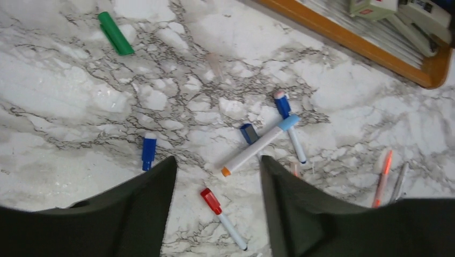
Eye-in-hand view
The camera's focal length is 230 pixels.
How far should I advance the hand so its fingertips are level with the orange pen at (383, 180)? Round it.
Only counting the approach direction, the orange pen at (383, 180) is forward of the fingertip plane by 12 cm.
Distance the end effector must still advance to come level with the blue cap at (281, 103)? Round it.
The fingertips would come level with the blue cap at (281, 103) after a forward move of 14 cm.
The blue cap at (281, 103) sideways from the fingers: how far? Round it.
Lining my fingers up with the blue cap at (281, 103) takes a sideways move of 8 cm right.
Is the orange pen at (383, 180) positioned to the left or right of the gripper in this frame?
For alignment with the orange pen at (383, 180), the direction of travel is right.
